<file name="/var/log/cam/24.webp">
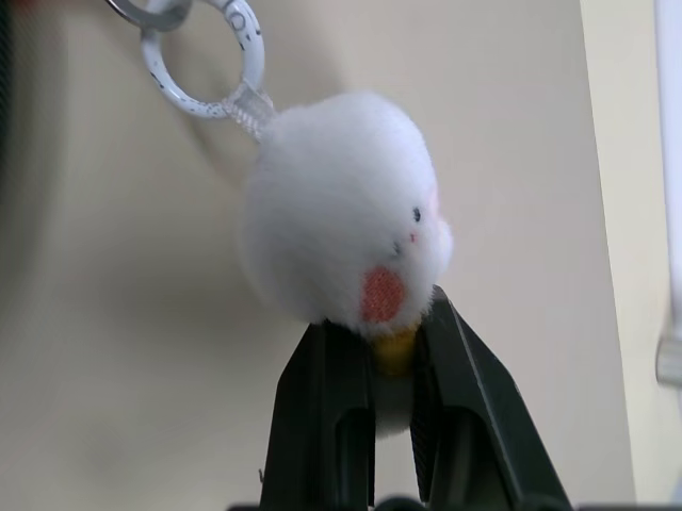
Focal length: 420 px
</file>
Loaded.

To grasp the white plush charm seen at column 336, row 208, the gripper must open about 36mm.
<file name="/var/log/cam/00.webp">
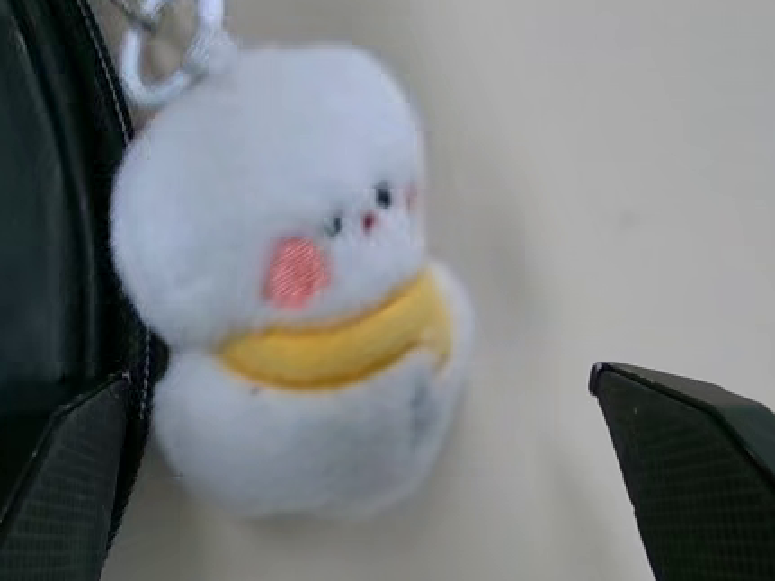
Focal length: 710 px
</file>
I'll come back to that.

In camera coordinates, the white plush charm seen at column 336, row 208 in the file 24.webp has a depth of 65mm.
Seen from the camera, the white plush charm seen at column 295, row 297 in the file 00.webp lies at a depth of 90mm.
